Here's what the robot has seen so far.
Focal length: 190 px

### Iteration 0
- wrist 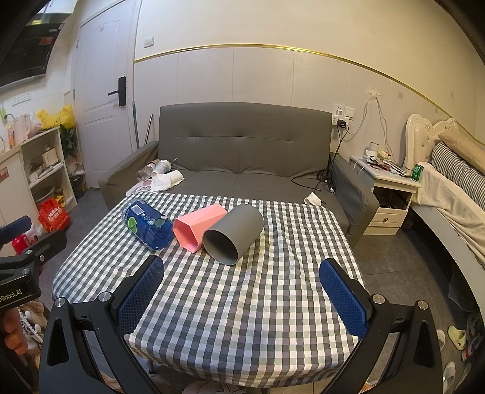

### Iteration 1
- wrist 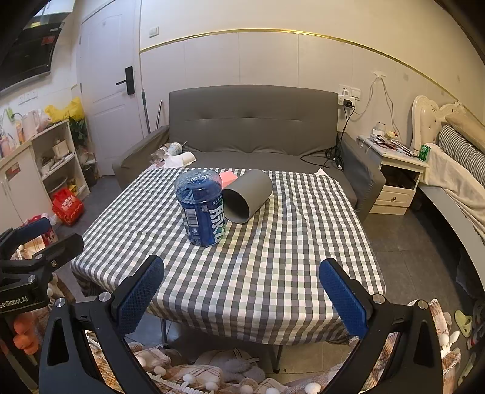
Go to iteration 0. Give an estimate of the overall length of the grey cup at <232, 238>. The true length of the grey cup at <232, 238>, not its pixel size, is 11.8 cm.
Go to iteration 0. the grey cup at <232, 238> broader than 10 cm No.
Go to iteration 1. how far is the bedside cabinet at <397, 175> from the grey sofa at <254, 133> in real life Measured point to point, the grey sofa at <254, 133> and the bedside cabinet at <397, 175> are 109.4 cm apart.
